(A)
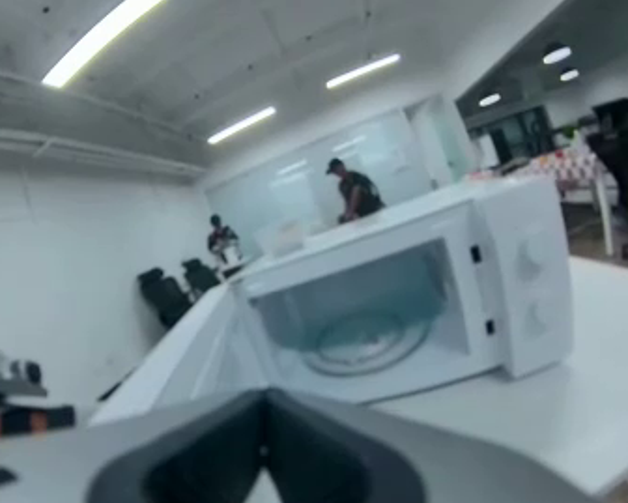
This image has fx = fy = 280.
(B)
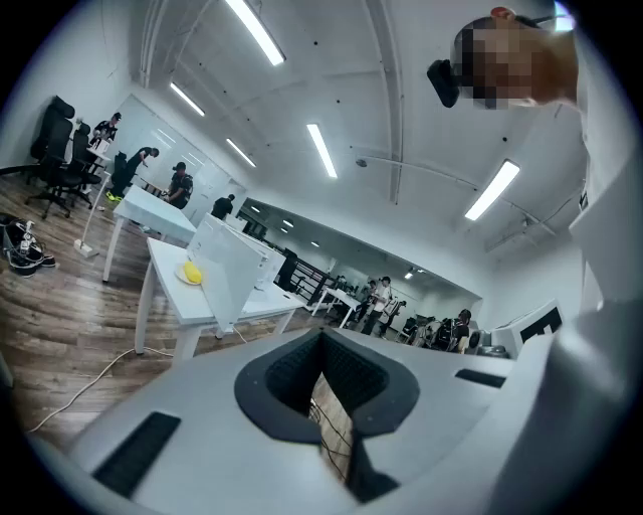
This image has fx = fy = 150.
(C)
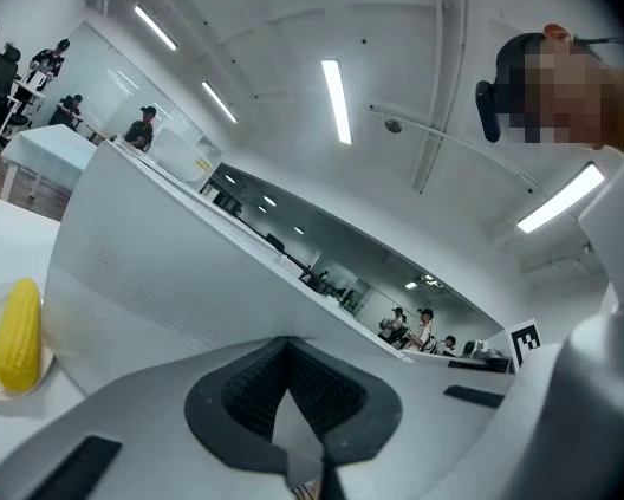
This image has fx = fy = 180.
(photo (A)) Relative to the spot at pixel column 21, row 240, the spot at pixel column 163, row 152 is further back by 8.2 feet.
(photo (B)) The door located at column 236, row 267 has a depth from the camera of 1.4 feet.
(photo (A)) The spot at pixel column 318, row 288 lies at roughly 2.1 feet from the camera.
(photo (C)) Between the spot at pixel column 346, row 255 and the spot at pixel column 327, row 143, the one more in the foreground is the spot at pixel column 327, row 143.
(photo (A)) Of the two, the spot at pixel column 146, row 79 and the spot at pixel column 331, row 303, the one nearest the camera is the spot at pixel column 331, row 303.
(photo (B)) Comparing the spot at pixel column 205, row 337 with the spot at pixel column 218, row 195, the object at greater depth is the spot at pixel column 218, row 195.
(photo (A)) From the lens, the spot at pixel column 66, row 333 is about 7.0 feet away.
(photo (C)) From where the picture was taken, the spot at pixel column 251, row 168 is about 14.8 feet away.
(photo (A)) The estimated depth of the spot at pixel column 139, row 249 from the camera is 11.7 feet.
